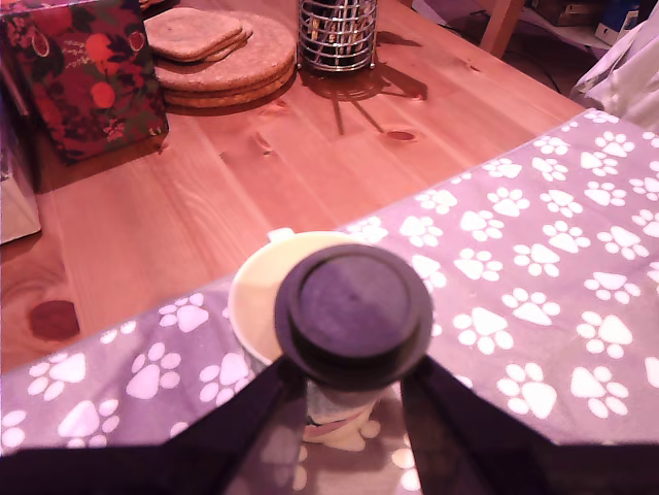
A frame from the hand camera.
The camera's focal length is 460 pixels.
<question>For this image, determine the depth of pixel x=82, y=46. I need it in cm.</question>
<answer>34.9 cm</answer>
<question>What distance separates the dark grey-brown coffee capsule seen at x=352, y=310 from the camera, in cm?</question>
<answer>9.9 cm</answer>
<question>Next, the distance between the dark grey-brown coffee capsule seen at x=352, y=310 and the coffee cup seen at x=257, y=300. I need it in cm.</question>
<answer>13.4 cm</answer>
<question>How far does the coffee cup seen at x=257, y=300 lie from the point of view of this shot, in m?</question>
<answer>0.226 m</answer>
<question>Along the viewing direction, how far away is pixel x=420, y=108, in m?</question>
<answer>0.479 m</answer>
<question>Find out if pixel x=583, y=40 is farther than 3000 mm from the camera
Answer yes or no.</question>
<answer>no</answer>
